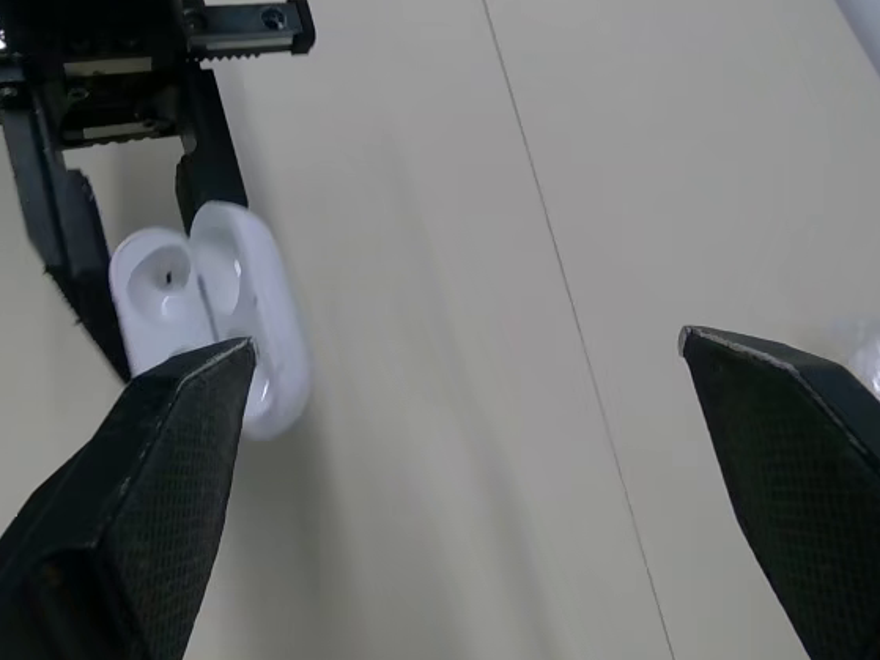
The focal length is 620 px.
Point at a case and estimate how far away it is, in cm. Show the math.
Position in the image: (214, 314)
Opposite edges: (128, 354), (295, 303)
Size in the image = √((295 − 128)² + (354 − 303)²) = 175 px
True size ≈ 3.6 cm
Distance = focal length × true size ÷ size in the image = 620 × 3.6 ÷ 175 = 12.8 cm
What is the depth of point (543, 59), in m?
0.380
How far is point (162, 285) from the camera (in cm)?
13.1
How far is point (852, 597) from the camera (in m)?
0.063
